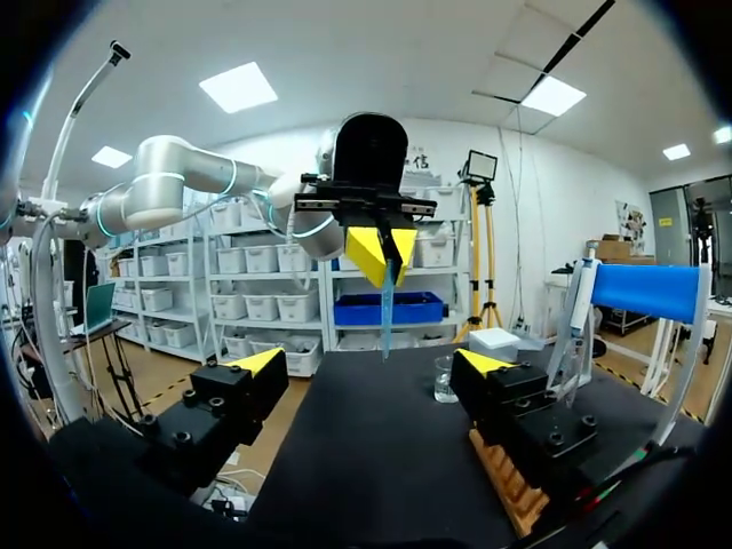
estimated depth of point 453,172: 2.4 m
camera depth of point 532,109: 1.8 m
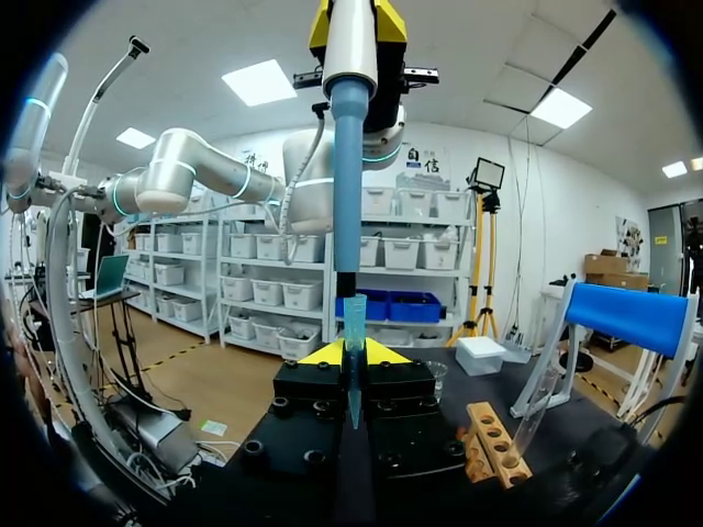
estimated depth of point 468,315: 1.7 m
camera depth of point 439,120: 2.2 m
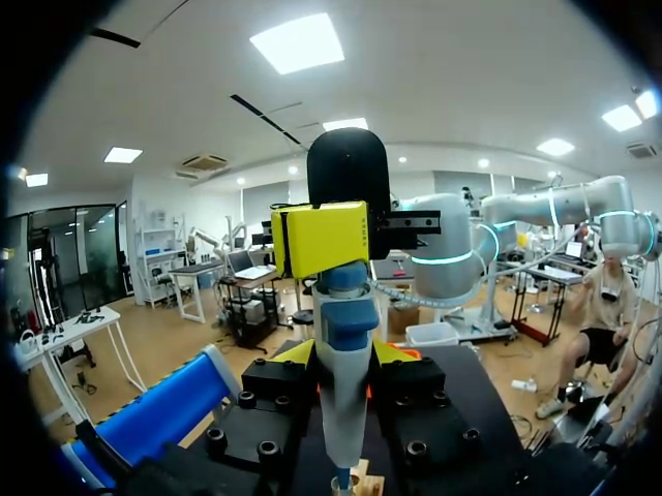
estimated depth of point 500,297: 2.9 m
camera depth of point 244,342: 2.1 m
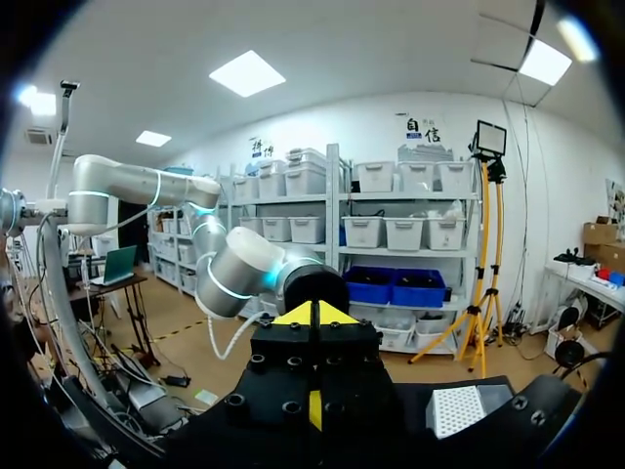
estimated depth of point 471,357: 1.1 m
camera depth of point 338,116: 2.2 m
